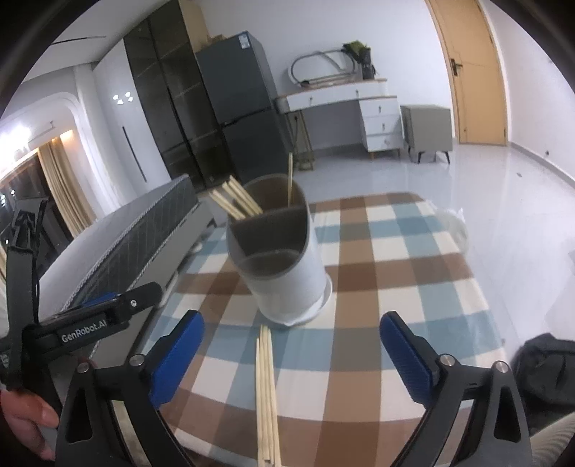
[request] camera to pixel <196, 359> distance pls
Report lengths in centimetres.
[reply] Its depth is about 28.9 centimetres.
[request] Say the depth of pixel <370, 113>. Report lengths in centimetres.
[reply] The camera is 147.8 centimetres from pixel <370, 113>.
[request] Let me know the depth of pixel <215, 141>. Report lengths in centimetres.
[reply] I'd say 179.1 centimetres.
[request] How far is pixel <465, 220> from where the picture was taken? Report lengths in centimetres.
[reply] Maybe 85.3 centimetres.
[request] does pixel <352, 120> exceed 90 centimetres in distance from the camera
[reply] Yes.
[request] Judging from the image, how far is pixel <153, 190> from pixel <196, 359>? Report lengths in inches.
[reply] My estimate is 50.4 inches.
